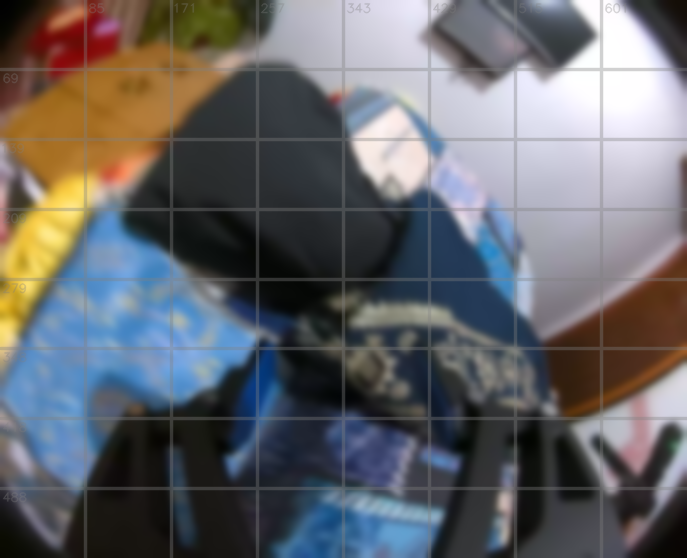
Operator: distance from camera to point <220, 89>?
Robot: 0.133 metres
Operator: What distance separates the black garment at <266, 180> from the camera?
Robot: 0.119 metres
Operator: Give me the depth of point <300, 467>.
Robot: 0.125 metres
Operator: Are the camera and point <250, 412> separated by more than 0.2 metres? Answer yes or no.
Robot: no
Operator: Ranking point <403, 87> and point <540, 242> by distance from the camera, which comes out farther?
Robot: point <540, 242>
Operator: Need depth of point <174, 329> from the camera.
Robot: 0.127 metres
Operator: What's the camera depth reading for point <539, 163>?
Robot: 1.016 metres
